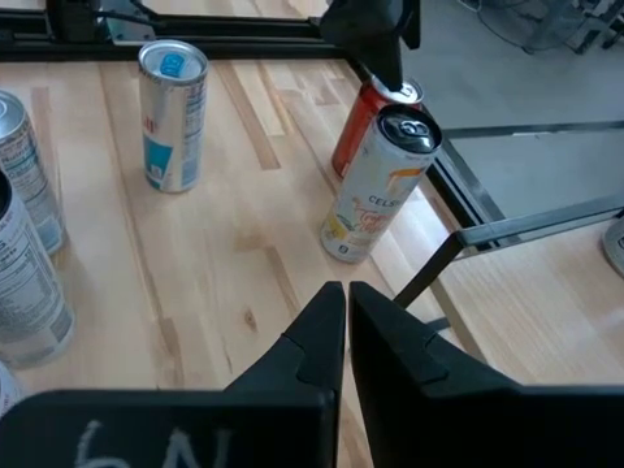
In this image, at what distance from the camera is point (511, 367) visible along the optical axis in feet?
0.759

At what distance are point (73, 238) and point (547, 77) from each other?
3.094 m

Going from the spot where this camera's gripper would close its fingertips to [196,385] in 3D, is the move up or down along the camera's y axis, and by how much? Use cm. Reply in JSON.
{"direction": "down", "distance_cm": 9.8}

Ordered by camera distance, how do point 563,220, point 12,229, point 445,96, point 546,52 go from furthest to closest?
point 546,52, point 445,96, point 563,220, point 12,229

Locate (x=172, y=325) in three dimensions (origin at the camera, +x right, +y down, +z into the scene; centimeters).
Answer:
(-11.3, 7.4, 34.4)

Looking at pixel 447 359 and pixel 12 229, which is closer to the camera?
pixel 447 359

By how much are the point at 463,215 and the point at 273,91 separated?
287mm

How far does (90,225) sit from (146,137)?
0.093 metres

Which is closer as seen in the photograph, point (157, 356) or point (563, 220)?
point (563, 220)

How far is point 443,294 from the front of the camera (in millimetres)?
252

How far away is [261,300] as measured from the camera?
1.237ft

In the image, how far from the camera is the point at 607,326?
267mm

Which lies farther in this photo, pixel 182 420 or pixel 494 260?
pixel 494 260

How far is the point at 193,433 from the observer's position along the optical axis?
3.4cm

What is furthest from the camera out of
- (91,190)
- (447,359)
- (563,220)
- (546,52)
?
(546,52)

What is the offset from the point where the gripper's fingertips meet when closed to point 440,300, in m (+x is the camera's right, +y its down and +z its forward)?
(0.066, 0.023, 0.145)

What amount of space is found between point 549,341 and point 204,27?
1.811 ft

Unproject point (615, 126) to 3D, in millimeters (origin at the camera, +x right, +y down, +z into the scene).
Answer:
(1874, -662, 2571)

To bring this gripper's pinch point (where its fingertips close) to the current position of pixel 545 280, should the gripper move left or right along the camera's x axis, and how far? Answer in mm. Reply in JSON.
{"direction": "right", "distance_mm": 143}

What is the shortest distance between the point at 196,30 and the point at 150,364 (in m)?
0.448

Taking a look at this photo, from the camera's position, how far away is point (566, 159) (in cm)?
223.2

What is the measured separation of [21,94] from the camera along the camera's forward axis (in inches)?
17.41

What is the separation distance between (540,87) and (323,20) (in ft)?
9.176

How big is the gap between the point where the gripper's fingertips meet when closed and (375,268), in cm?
32.6

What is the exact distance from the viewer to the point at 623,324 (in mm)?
272

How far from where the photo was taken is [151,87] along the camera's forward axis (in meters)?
0.324

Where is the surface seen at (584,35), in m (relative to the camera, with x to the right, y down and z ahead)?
(1.966, -1.431, 2.999)
